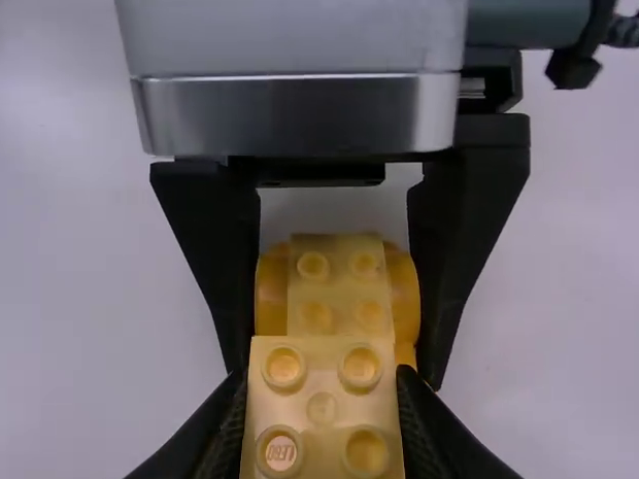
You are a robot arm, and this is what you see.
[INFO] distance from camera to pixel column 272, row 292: 0.12m
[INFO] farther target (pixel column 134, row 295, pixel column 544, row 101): pixel column 544, row 101
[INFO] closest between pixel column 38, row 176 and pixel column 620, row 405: pixel column 620, row 405
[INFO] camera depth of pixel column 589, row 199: 0.20m
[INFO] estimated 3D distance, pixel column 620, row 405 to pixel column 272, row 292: 0.14m
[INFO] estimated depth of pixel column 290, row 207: 0.19m
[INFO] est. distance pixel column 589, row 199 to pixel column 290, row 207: 0.15m
